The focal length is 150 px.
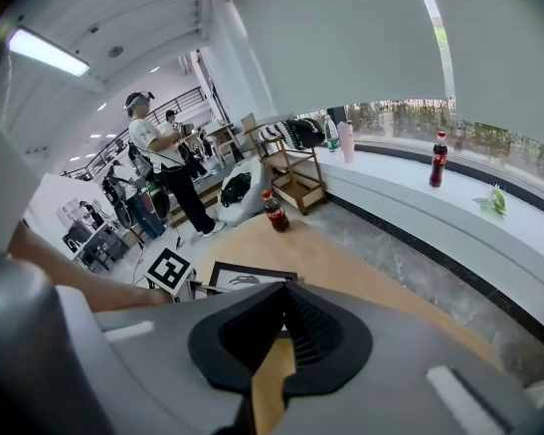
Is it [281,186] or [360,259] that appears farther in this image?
[281,186]

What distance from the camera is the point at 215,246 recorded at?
0.646 metres

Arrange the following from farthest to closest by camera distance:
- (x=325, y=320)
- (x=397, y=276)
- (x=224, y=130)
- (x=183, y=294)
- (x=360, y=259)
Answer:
(x=224, y=130), (x=397, y=276), (x=360, y=259), (x=183, y=294), (x=325, y=320)

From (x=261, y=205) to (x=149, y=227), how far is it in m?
2.276

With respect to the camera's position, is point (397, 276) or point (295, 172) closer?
point (397, 276)

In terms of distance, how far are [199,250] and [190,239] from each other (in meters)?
0.403

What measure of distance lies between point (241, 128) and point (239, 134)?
0.135 m

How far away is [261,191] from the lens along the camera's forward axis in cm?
152.9

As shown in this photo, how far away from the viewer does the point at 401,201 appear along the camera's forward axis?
60.3cm

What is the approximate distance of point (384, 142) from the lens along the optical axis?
83.8 cm

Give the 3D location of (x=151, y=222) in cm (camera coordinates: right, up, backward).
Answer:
(-215.3, -10.1, -234.8)

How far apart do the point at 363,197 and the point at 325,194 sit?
454 mm

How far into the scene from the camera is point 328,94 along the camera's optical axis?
84.6cm

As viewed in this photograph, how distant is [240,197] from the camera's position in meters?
1.670

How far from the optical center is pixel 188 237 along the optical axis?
2022mm

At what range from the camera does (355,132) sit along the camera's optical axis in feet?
3.746

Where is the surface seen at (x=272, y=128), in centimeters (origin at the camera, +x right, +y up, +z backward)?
(-0.3, 61.2, -94.9)

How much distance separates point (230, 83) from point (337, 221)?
2.609 m

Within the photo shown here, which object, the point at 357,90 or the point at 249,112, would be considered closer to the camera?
the point at 357,90

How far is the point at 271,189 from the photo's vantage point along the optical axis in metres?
1.656

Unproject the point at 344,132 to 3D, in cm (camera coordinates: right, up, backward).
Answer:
(45.0, 53.7, -80.3)

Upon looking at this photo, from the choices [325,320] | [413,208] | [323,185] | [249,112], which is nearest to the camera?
[325,320]

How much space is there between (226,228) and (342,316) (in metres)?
1.813
